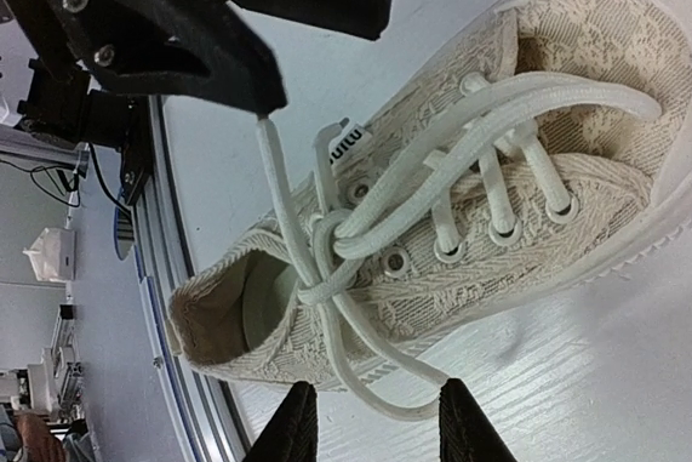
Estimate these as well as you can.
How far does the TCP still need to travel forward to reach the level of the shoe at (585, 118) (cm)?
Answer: Approximately 4.9 centimetres.
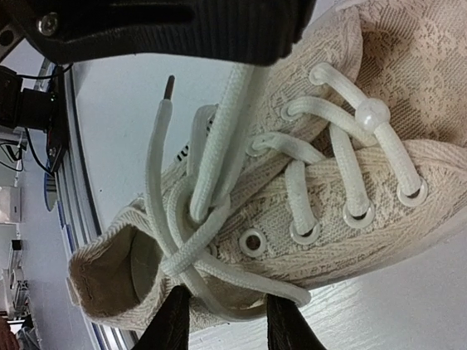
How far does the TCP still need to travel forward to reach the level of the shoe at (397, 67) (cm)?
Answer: Approximately 2.7 centimetres.
